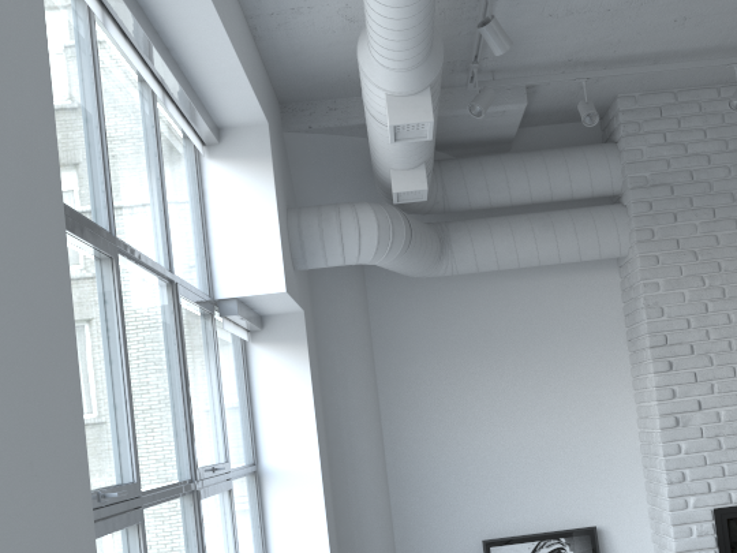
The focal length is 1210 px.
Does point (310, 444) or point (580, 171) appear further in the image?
point (580, 171)

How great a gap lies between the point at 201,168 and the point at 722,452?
10.6 ft

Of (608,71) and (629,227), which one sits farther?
(629,227)

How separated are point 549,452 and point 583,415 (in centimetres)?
30

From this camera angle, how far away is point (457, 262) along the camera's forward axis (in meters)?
6.87

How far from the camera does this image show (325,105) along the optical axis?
21.0ft

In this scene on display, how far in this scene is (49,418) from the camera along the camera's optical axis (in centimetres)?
165

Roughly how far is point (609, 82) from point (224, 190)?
229cm

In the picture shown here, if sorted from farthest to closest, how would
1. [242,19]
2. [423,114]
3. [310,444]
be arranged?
[310,444] > [242,19] > [423,114]

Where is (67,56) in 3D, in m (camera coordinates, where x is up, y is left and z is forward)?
(4.05, 5.52, 23.36)

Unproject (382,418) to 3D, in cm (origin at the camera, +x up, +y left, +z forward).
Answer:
(-85, -9, 722)

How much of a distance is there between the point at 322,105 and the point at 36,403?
4.90 m

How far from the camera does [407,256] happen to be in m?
6.28

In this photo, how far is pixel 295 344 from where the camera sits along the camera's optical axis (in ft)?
21.0

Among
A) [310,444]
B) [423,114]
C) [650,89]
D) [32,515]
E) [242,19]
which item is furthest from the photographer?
[650,89]

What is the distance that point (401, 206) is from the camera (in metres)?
6.70

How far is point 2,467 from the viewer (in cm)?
144

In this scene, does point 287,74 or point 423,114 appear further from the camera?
point 287,74

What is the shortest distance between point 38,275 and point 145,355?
2075 centimetres

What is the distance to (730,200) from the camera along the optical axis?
22.0 feet

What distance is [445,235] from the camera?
270 inches

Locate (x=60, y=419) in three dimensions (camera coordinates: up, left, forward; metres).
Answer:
(-0.20, 0.42, 1.70)

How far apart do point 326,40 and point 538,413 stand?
2.82 metres
